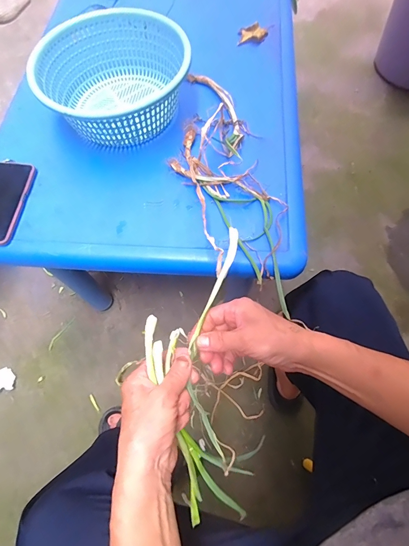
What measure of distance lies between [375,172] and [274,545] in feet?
3.768

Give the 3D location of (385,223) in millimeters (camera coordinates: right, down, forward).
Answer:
(605, -164, 1072)

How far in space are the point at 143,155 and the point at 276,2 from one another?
53.4 cm

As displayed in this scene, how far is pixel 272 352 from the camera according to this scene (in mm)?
334

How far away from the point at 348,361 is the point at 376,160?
1073 millimetres

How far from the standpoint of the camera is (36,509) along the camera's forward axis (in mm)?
406

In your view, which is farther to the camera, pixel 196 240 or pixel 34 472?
pixel 34 472

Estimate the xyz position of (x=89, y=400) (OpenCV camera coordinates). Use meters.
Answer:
(-0.313, 0.345, 0.868)

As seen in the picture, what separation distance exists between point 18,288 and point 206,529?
0.877 m

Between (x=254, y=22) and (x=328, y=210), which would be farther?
(x=328, y=210)

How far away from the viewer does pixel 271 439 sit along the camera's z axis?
31.56 inches

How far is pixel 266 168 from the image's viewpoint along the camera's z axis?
565 mm

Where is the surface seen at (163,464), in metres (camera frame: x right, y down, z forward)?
(-0.037, 0.172, 0.287)

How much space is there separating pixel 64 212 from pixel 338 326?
485 mm

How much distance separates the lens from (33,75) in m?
0.517

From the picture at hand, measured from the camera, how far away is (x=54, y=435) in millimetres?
827

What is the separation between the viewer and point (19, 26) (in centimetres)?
155.0

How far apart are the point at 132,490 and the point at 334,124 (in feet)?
4.401

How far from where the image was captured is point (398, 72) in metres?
1.252

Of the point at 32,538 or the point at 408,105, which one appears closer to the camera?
the point at 32,538

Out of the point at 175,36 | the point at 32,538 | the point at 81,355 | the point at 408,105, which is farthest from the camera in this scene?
the point at 408,105

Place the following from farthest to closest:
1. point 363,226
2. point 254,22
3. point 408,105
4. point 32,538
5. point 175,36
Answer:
point 408,105 > point 363,226 > point 254,22 > point 175,36 > point 32,538

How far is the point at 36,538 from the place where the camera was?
38.9 cm
